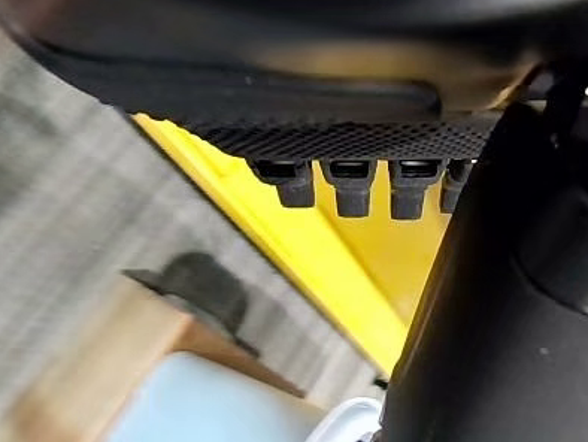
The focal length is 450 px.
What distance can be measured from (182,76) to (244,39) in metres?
0.013

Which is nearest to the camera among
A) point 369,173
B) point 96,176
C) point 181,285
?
point 369,173

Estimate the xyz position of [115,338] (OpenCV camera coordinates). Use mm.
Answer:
(-232, 159, 661)

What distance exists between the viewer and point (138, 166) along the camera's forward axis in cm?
72.1

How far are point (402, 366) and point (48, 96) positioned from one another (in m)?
0.673

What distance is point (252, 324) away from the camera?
918 millimetres

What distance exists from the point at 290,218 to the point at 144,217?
0.745 feet

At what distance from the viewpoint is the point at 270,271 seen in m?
0.922

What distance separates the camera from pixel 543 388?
0.165 feet

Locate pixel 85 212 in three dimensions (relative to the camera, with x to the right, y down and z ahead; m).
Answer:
(-0.275, -0.009, 0.690)

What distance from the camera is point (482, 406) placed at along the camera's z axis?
5.5 cm

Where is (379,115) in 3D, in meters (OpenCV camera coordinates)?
(0.013, -0.016, 0.069)

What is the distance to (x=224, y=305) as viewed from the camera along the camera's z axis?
0.866m

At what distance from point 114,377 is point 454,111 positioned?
641 millimetres

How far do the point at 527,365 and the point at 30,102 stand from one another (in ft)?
2.268

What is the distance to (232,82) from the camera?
0.212 ft

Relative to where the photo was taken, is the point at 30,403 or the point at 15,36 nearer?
the point at 15,36

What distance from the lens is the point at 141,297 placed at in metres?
0.689

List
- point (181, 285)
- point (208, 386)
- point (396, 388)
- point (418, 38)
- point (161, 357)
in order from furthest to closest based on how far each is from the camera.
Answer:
point (181, 285)
point (161, 357)
point (208, 386)
point (396, 388)
point (418, 38)

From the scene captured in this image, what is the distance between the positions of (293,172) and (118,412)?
21.03 inches

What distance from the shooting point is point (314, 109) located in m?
0.069

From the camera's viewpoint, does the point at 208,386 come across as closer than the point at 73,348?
Yes

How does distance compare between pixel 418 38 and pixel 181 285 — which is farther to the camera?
pixel 181 285
